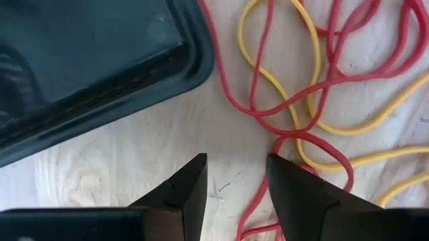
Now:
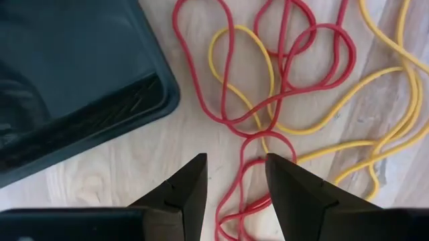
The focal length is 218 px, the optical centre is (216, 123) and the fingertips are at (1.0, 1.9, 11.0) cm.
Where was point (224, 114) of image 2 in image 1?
[252, 103]
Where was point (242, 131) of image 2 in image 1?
[273, 126]
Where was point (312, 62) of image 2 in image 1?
[370, 43]
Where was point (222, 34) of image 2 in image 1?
[257, 4]
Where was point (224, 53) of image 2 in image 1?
[258, 29]
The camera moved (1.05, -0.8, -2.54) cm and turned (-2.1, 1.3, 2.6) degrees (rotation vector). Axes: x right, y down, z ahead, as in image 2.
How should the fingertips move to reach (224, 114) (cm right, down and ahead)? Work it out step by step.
In image 1: (252, 103)
Lens distortion: small
Without the rotation = (252, 103) rotated by (2.1, -1.3, -2.6) degrees = (246, 93)
Disparity in x = 246 - 224 = 22 px
Pixels from centre = 246 - 216 = 30 px
Depth = (focal length * move right - pixels from centre * move ahead) / disparity = (218 * 1.05 - 30 * (-2.54)) / 22 = (228.9 - (-76.2)) / 22 = 305.1 / 22 = 13.9 cm
Right of the camera = (x - centre x) * depth / focal length = (224 - 216) * 13.9 / 218 = 0.5 cm
Down from the camera = (y - centre y) * depth / focal length = (114 - 123) * 13.9 / 218 = -0.6 cm
Offset = (right, down, depth) - fingertips = (0.5, -0.6, 13.9) - (1.0, 1.9, 11.0) = (-0.5, -2.5, 2.9) cm
Between the fingers? no
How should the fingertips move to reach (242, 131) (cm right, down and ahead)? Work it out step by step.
In image 1: (273, 126)
Lens distortion: small
Without the rotation = (273, 126) rotated by (2.1, -1.3, -2.6) degrees = (268, 116)
Disparity in x = 268 - 242 = 26 px
Pixels from centre = 268 - 216 = 52 px
Depth = (focal length * move right - pixels from centre * move ahead) / disparity = (218 * 1.05 - 52 * (-2.54)) / 26 = (228.9 - (-132.08)) / 26 = 360.98 / 26 = 13.9 cm
Right of the camera = (x - centre x) * depth / focal length = (242 - 216) * 13.9 / 218 = 1.7 cm
Down from the camera = (y - centre y) * depth / focal length = (131 - 123) * 13.9 / 218 = 0.5 cm
Offset = (right, down, depth) - fingertips = (1.7, 0.5, 13.9) - (1.0, 1.9, 11.0) = (0.7, -1.4, 2.9) cm
Between the fingers? no
